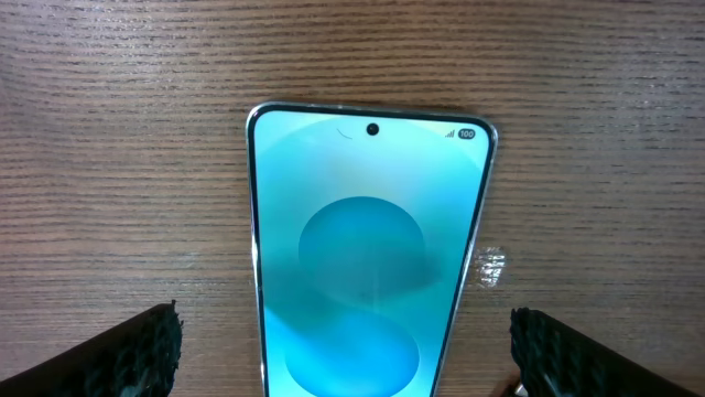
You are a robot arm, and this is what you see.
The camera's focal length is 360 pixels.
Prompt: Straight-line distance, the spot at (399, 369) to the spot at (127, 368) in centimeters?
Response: 9.9 centimeters

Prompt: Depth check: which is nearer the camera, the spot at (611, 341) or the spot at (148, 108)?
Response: The spot at (148, 108)

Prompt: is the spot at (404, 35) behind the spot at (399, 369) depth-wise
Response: No

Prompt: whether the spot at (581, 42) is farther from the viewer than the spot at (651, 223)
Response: No

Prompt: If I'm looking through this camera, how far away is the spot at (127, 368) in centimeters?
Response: 7.5 centimeters

